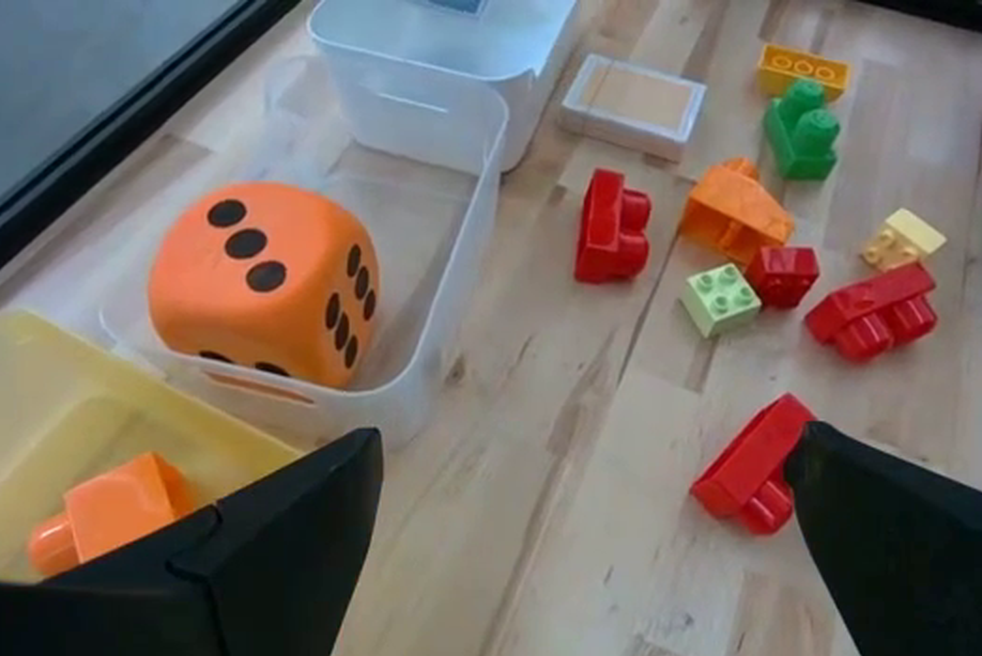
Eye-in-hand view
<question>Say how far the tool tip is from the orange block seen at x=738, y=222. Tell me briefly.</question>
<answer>11.4 inches in a straight line.</answer>
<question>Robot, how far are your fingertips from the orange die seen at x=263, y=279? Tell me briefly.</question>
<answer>7.8 inches from the fingertips.</answer>
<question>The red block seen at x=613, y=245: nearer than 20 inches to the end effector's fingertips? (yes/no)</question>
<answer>Yes.</answer>
